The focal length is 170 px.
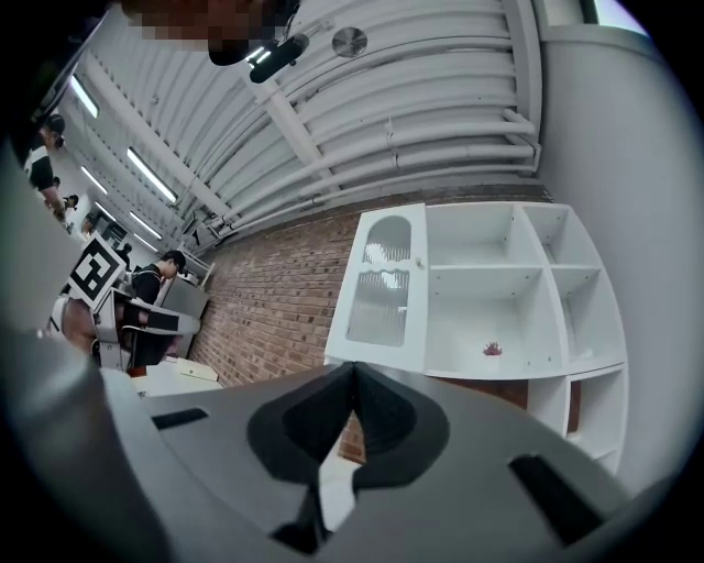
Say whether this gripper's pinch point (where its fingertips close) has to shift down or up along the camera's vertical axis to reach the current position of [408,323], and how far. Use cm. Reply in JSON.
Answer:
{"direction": "down", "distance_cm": 6.6}

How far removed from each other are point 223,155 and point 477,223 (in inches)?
104.43

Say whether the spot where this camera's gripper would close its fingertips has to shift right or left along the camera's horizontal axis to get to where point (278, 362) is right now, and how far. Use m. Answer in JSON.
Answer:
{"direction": "left", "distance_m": 0.472}

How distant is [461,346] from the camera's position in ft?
1.84

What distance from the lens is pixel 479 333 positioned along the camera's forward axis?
551 millimetres

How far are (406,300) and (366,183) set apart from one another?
3.957 feet

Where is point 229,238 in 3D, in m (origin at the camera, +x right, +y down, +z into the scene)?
(-2.406, -0.823, 2.682)

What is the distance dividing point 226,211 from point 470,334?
3434mm

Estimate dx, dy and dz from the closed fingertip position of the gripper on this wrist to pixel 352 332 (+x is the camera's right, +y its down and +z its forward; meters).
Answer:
(-0.002, 0.107, 0.395)

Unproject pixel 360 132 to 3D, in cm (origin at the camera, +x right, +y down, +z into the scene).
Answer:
(4.3, -131.9, 118.4)

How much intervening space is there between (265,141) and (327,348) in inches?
80.45

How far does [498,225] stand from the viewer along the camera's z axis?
0.60 m

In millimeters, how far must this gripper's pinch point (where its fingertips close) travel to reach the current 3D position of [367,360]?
373

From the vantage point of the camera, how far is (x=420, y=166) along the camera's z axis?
103.3cm

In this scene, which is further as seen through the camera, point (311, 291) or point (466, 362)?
point (311, 291)

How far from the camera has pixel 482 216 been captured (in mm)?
595

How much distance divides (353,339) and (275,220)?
1.97m

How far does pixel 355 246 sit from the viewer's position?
67.7 cm

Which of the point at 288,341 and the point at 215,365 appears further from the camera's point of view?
the point at 215,365

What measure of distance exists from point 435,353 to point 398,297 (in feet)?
1.02

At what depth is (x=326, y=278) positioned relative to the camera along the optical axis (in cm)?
111.2

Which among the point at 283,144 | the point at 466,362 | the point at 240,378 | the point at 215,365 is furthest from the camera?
the point at 283,144

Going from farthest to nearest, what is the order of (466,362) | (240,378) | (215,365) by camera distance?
(215,365)
(240,378)
(466,362)

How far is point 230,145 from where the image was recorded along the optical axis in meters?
1.32

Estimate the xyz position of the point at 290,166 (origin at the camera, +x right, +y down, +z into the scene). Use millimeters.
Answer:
(-710, -1266, 1557)

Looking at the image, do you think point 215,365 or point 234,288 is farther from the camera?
point 234,288

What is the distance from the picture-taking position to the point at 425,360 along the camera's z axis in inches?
15.15
